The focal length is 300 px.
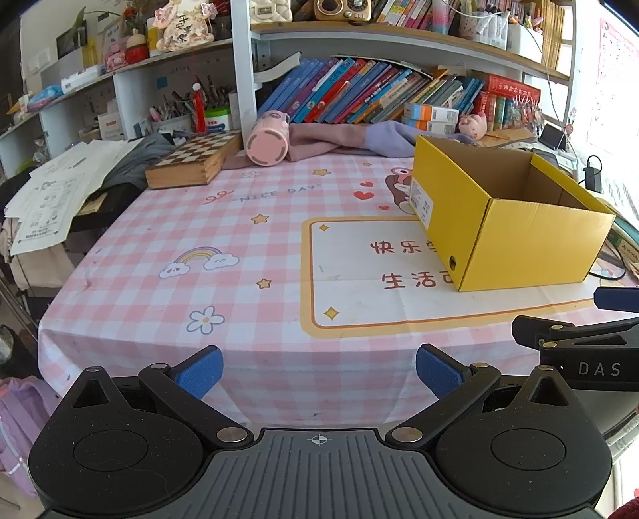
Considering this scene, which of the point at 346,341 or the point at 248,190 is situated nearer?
the point at 346,341

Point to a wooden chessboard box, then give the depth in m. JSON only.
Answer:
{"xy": [192, 162], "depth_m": 0.513}

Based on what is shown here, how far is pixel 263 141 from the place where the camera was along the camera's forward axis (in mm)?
550

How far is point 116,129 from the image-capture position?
70.1cm

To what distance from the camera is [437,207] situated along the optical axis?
35.1 centimetres

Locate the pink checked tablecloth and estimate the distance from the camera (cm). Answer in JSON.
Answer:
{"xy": [200, 240], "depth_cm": 39.3}

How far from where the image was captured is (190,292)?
0.316m

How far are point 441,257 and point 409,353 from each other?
14.9cm

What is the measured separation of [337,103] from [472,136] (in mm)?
372

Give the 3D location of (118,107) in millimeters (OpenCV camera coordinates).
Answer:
(-608, -506, 635)

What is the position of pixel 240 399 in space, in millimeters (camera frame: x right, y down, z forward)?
(-89, 138, 303)

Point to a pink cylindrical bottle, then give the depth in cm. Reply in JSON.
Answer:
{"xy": [266, 139], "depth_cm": 54.7}

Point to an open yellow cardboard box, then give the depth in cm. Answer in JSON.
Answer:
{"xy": [515, 236], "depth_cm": 25.8}

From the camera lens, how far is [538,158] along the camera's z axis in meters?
0.386

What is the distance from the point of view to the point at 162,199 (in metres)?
0.506

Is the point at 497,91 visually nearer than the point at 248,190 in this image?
No

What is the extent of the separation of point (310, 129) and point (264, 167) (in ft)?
0.506

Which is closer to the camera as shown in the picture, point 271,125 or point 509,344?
point 509,344

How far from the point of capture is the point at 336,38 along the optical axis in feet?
2.332

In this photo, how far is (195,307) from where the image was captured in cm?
29.9

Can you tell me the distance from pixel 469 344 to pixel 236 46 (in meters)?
0.739
